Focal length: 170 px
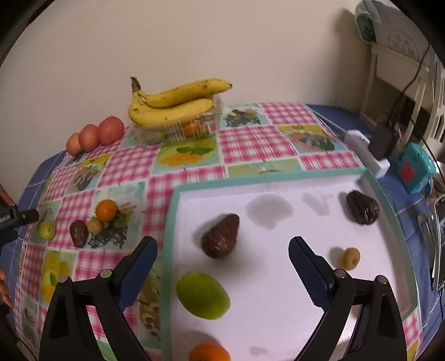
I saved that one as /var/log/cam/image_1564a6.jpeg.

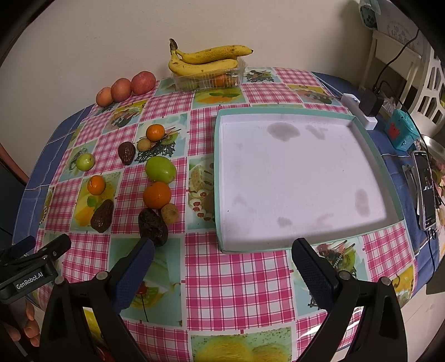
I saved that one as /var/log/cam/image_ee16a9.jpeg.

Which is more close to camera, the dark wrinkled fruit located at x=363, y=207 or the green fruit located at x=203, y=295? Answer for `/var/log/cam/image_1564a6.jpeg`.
The green fruit
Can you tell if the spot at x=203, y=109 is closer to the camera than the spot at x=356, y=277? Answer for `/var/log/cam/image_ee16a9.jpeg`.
No
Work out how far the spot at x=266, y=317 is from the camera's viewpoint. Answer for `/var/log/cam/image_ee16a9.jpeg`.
14.3 centimeters
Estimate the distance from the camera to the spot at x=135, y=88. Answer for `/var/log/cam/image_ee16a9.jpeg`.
37.4 centimeters
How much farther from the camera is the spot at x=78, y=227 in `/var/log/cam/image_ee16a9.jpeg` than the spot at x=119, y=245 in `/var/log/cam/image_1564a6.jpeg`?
3.0 centimeters
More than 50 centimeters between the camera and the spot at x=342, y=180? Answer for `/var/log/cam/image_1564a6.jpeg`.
No
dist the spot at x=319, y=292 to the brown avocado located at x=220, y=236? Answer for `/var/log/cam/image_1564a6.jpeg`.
10.5 centimeters
